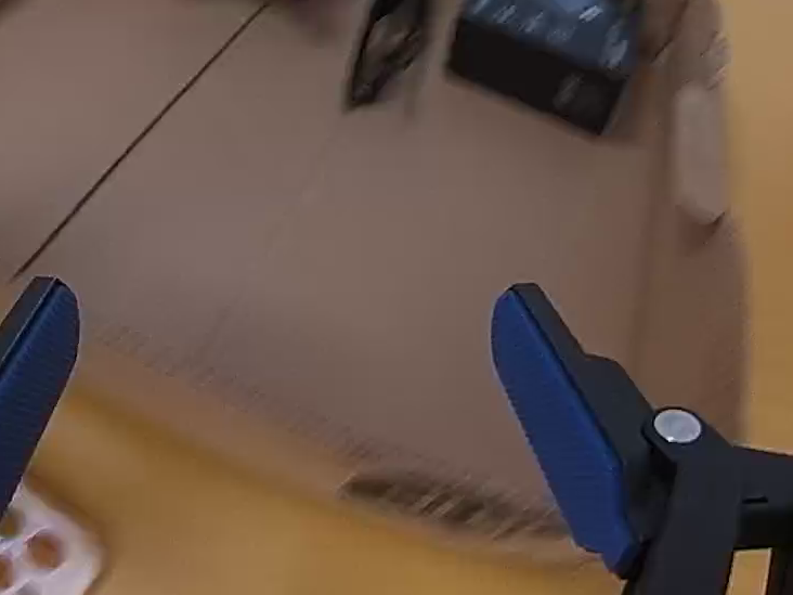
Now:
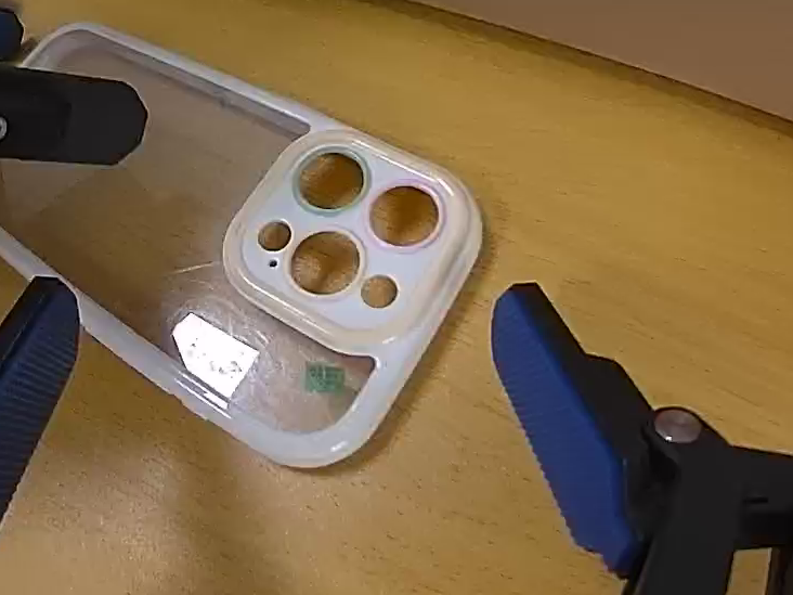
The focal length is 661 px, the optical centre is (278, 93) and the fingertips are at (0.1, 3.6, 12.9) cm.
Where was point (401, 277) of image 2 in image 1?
[40, 589]
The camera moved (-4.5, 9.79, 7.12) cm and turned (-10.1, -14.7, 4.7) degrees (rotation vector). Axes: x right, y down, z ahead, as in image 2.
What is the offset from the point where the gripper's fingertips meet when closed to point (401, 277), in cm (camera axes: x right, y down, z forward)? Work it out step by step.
Match in image 1: (40, 589)
Lens distortion: too large to triangulate
Depth ≈ 13.1 cm
Right of the camera ≈ 2.5 cm
Down from the camera ≈ 3.8 cm
Offset = (right, down, depth) − fingertips = (2.5, 3.8, 13.1) − (0.1, 3.6, 12.9) = (2.4, 0.2, 0.2) cm
Is that point where the fingertips would close? maybe
